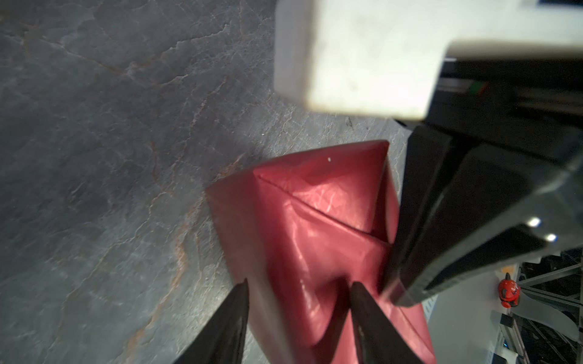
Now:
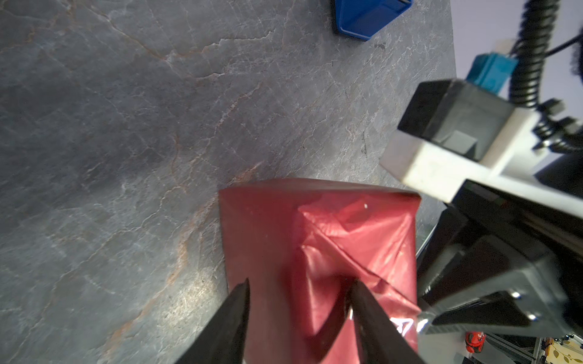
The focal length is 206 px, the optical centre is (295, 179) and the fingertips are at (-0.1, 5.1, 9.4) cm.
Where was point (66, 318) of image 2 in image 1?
[80, 334]
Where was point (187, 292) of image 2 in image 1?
[193, 292]
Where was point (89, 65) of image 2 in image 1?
[52, 92]
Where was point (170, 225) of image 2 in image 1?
[163, 231]
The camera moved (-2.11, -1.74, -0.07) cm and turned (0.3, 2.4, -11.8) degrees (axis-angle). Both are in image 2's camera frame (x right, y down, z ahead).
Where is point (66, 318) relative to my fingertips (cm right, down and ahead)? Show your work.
Match in image 1: (80, 334)
Lens distortion: small
With the camera's turn undone = (80, 334) rotated by (-0.3, -2.4, 11.8) degrees = (31, 293)
Parallax in x = 31 - 66 = -35 px
Pixels from centre = 31 - 295 = -264 px
Depth = (focal length · move right - pixels from centre · move ahead) / parallax = (206 · (-2.11) - (-264) · (-0.07)) / (-35) = (-434.66 - 18.48) / (-35) = -453.14 / (-35) = 12.9 cm
Right of the camera ≈ -14.4 cm
Down from the camera ≈ 8.1 cm
Offset = (right, down, depth) - fingertips = (-14.4, 8.1, 12.9) - (-0.1, 5.1, 9.4) = (-14.3, 3.0, 3.5) cm
Would closing now pinch that exact spot? no
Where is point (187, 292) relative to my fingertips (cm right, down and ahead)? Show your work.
Match in image 1: (193, 292)
Lens distortion: small
With the camera's turn undone = (193, 292) rotated by (-0.3, -2.4, 11.8) degrees = (160, 271)
Parallax in x = 160 - 187 = -27 px
Pixels from centre = 160 - 295 = -135 px
Depth = (focal length · move right - pixels from centre · move ahead) / parallax = (206 · (-2.11) - (-135) · (-0.07)) / (-27) = (-434.66 - 9.45) / (-27) = -444.11 / (-27) = 16.4 cm
Right of the camera ≈ -8.6 cm
Down from the camera ≈ 8.5 cm
Offset = (right, down, depth) - fingertips = (-8.6, 8.5, 16.4) - (-0.1, 5.1, 9.4) = (-8.5, 3.4, 7.0) cm
Would closing now pinch that exact spot? no
